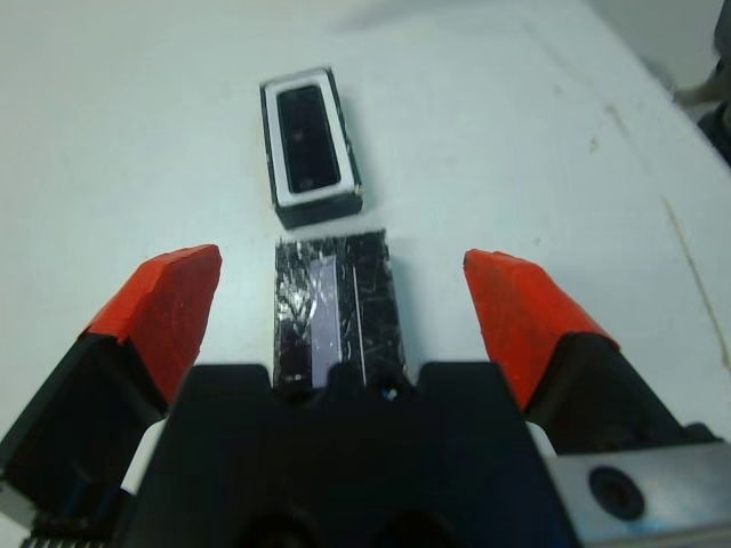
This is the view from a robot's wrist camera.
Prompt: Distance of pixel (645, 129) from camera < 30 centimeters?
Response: Yes

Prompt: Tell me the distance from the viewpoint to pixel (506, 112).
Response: Approximately 21.8 centimeters

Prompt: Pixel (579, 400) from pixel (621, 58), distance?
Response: Approximately 27.4 centimeters

